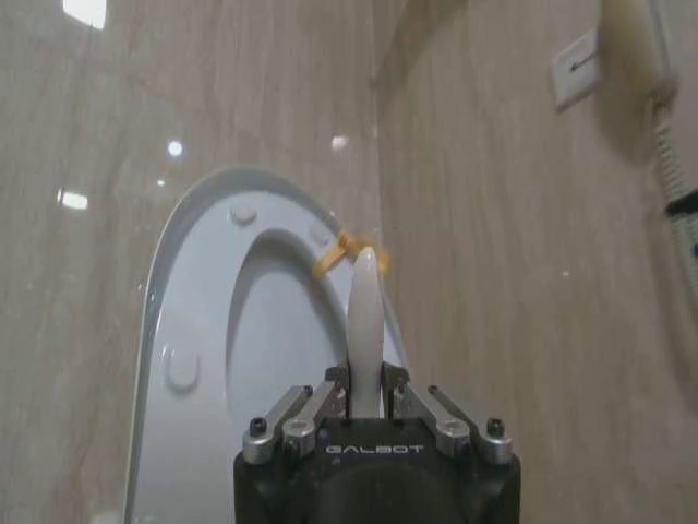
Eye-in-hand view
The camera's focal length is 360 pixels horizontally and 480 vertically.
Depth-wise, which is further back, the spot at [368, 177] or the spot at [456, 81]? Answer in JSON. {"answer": "spot at [368, 177]"}
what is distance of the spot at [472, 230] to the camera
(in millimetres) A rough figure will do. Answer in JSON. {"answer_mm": 863}
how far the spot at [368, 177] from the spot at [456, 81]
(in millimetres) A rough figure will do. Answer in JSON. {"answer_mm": 344}
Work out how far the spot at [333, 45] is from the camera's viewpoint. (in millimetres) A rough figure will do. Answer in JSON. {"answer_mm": 1177}
